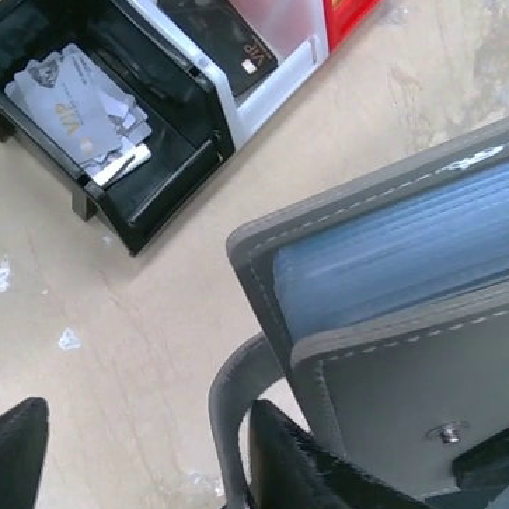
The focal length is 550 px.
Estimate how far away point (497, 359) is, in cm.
8.9
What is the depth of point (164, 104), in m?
0.439
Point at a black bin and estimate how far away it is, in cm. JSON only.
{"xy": [46, 14], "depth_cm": 40.4}
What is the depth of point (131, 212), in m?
0.440
